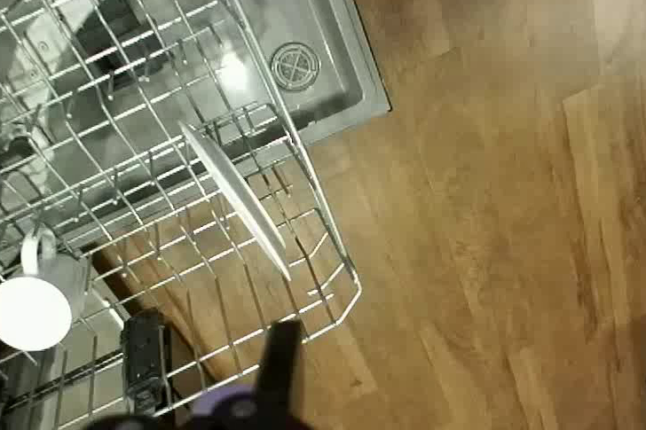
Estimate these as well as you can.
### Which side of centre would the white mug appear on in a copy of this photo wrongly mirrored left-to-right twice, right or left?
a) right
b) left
b

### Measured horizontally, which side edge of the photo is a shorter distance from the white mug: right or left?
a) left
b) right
a

